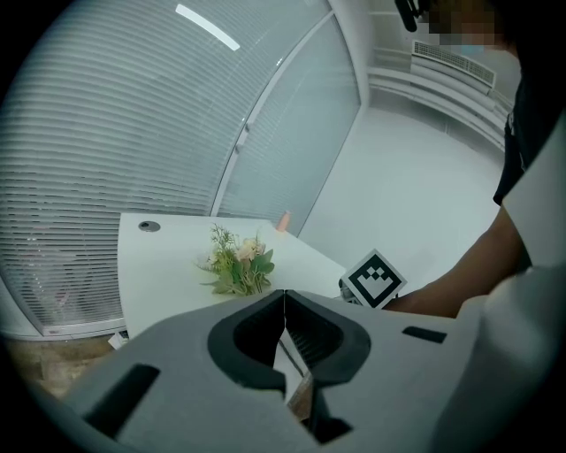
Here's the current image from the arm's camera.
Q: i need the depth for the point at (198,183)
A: Depth: 49.2cm.
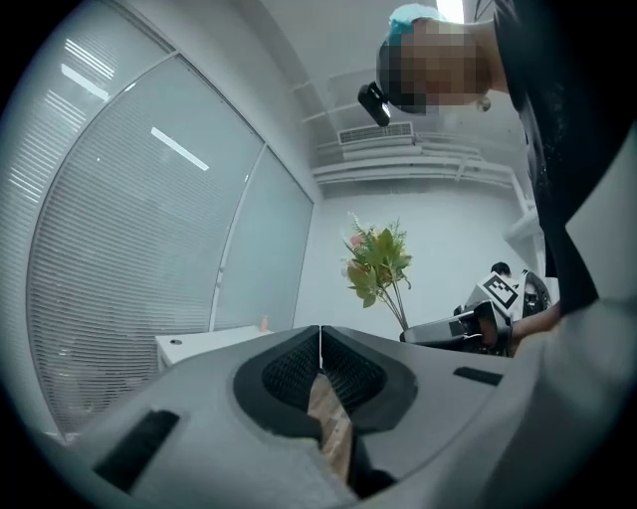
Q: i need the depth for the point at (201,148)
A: Depth: 68.7cm.
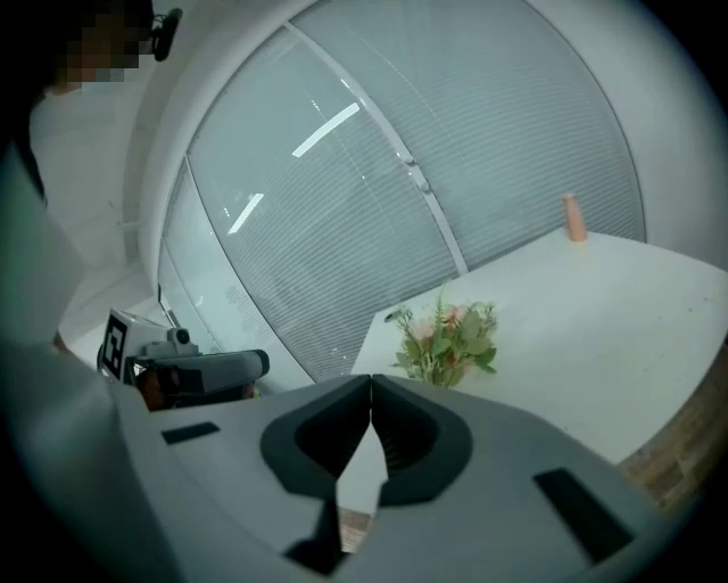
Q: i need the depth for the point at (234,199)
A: Depth: 73.3cm.
